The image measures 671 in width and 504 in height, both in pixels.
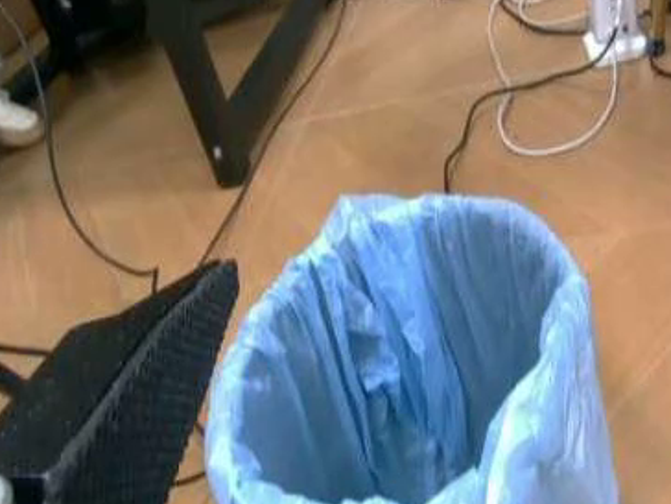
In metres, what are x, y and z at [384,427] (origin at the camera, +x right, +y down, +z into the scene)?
(0.042, 0.110, 0.497)

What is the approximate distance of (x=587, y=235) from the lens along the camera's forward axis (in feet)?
2.392

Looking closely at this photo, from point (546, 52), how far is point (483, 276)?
29.92 inches

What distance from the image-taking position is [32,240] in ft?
4.235

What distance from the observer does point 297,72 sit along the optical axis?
1.403 m

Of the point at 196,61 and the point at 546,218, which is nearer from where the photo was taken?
the point at 546,218

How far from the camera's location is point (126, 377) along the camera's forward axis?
3.73 inches

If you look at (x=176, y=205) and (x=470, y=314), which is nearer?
(x=470, y=314)

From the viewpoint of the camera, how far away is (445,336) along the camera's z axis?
0.468m

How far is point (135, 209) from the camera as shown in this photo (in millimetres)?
1229

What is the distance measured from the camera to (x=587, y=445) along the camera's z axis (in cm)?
28.9

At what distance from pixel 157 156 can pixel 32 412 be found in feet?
4.355

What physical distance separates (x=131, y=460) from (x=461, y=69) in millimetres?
1120

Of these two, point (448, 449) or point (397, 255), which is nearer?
point (397, 255)

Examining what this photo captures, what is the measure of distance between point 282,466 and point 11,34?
240.9cm

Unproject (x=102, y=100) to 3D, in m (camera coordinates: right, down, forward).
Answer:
(-0.614, -0.303, 1.718)

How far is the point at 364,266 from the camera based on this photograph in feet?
1.485

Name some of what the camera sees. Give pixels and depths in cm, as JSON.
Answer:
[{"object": "bin", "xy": [419, 438], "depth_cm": 51.5}]
